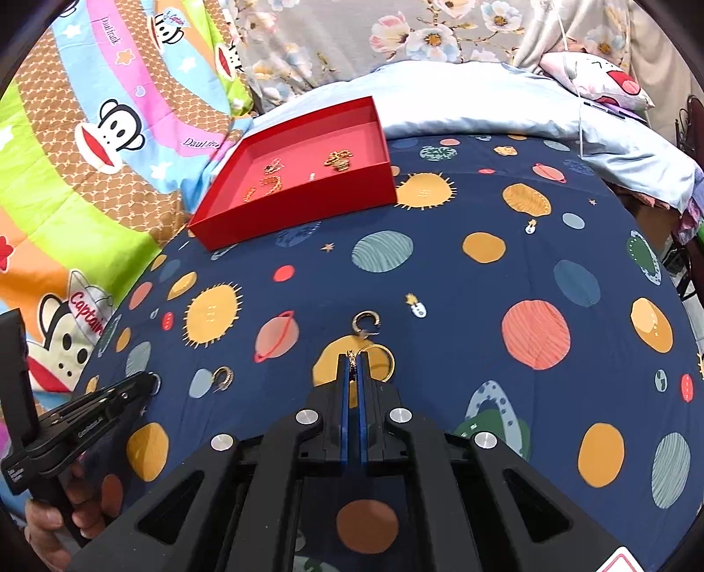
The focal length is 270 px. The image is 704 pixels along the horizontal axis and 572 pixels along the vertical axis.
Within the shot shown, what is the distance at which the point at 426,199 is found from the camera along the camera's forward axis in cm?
25.0

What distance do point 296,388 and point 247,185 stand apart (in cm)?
34.7

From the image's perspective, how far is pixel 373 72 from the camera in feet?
2.849

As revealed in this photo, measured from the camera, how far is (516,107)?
0.353m

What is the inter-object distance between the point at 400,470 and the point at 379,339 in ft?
0.334

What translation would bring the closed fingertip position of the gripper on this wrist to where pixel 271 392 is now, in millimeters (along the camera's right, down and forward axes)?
(-53, 25, 30)

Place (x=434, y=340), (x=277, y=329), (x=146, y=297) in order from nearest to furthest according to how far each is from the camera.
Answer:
1. (x=434, y=340)
2. (x=277, y=329)
3. (x=146, y=297)

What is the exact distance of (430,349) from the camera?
0.151m

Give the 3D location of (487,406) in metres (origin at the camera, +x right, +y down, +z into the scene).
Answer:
(0.068, 0.057, 0.119)

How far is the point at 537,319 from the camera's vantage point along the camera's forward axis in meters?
0.140

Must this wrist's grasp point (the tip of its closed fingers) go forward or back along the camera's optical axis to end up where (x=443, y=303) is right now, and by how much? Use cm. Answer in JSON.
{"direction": "forward", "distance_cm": 4.0}

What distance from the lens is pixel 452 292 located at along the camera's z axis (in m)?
0.172

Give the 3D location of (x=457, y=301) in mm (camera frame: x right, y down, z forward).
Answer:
(67, 4, 166)

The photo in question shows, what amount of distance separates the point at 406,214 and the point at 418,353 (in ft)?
0.464

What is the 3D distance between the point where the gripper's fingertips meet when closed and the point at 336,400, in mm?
40

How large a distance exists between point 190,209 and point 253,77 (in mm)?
845

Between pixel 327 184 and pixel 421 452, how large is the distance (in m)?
0.231

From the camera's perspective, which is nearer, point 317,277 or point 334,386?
point 334,386

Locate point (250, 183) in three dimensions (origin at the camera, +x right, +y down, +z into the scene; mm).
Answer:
(-163, -177, 381)

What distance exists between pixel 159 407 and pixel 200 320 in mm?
90

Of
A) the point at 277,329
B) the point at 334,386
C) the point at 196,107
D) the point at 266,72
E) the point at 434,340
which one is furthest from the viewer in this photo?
the point at 266,72

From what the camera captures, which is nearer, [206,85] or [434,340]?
[434,340]

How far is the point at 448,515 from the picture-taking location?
41mm

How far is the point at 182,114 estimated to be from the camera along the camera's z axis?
54.3 cm

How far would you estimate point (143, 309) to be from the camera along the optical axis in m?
0.275

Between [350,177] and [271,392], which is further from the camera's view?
[350,177]

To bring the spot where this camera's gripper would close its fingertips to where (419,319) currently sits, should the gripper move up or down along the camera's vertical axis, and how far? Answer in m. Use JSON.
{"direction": "up", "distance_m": 0.022}
